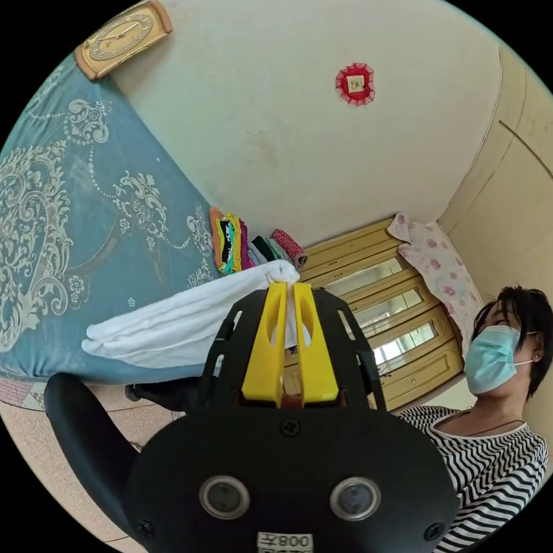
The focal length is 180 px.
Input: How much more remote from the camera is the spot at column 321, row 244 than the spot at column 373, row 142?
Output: 127 cm
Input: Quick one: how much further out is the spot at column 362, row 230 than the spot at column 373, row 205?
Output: 35 cm
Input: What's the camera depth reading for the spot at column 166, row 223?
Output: 84 cm
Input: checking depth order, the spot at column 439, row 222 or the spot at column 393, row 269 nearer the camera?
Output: The spot at column 393, row 269
